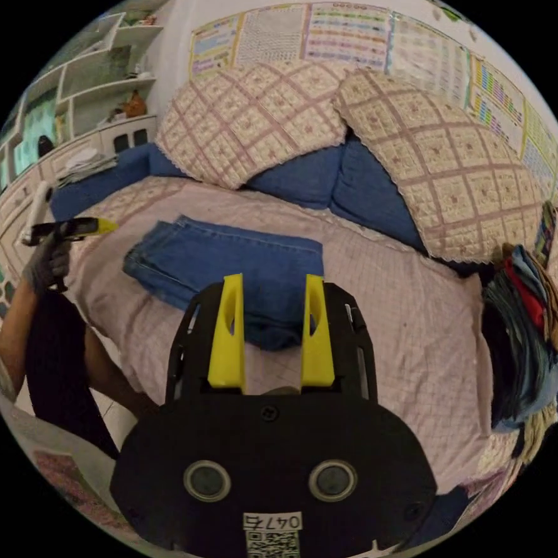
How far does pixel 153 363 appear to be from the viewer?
0.742 ft

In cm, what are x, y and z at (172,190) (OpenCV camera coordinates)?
(-47.6, -39.4, 65.1)

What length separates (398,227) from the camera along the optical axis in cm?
49.0

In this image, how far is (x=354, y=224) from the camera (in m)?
0.58

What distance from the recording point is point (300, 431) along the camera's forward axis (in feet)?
0.13

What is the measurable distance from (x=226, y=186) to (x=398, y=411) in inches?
33.64

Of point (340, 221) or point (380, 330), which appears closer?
point (380, 330)

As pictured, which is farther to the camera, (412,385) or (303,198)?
(303,198)

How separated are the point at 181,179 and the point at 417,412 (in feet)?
3.83

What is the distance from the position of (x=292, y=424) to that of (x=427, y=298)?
0.52 meters

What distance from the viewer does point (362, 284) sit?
38.1cm

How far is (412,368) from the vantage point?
25.2 cm

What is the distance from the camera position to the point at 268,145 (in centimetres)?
52.0

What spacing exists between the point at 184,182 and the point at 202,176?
0.353ft

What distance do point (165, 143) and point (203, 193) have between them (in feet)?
1.48

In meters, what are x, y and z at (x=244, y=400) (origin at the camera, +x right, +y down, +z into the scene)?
(-0.011, 0.039, 0.048)

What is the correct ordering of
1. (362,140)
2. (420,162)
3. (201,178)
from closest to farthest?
1. (420,162)
2. (362,140)
3. (201,178)

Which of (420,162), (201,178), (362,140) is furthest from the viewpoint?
(201,178)

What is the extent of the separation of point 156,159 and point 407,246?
1280 mm

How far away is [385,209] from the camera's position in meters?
0.48

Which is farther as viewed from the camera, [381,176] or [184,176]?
[184,176]

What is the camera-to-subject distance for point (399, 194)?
0.43 metres

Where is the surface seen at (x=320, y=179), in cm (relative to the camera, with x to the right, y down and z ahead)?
(14.7, -35.2, 55.6)
